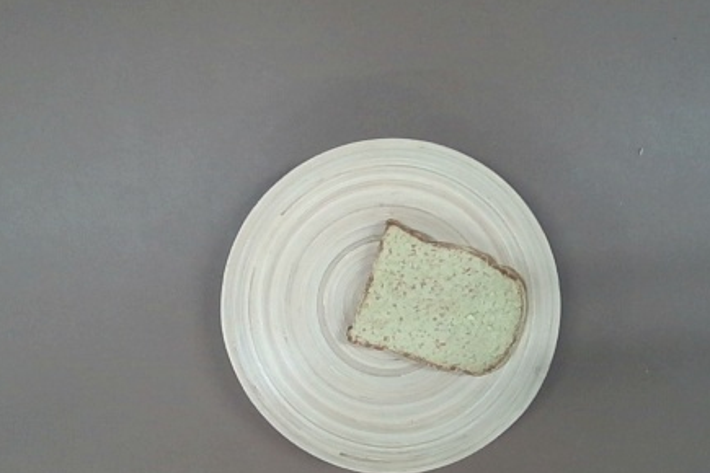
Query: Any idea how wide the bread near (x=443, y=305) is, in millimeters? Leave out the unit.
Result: 141
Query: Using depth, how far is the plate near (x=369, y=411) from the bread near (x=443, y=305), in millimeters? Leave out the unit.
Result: 123
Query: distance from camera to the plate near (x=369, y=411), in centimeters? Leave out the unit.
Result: 59.7
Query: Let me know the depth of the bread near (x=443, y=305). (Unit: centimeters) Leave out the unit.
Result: 56.7
